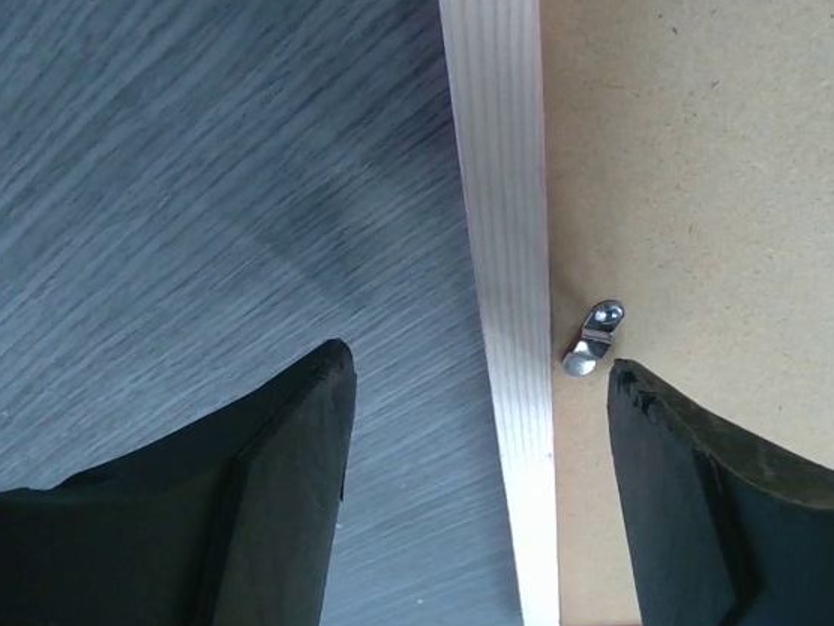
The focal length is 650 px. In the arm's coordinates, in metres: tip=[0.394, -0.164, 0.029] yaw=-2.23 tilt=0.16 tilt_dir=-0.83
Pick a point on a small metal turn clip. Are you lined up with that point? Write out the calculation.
Small metal turn clip: at (594, 341)
Where the gripper would land: (481, 363)
Gap right in the image: about 0.028 m
Gap up in the image: about -0.001 m
Image right, in the arm's axes = (cos(yaw), sin(yaw)) = (cos(-2.23), sin(-2.23)) = (-0.612, -0.790)
Image up, in the arm's axes = (-sin(yaw), cos(yaw)) = (0.790, -0.612)
Move = gap right * image right + gap up * image up = 0.028 * (-0.612, -0.790) + (-0.001) * (0.790, -0.612) = (-0.018, -0.022) m
New position = tip + move = (0.394, -0.164) + (-0.018, -0.022) = (0.376, -0.186) m
Distance to move = sqrt((-0.018)^2 + (-0.022)^2) = 0.028 m
Lined up (within 0.02 m)? 0.028 >= 0.02, so no
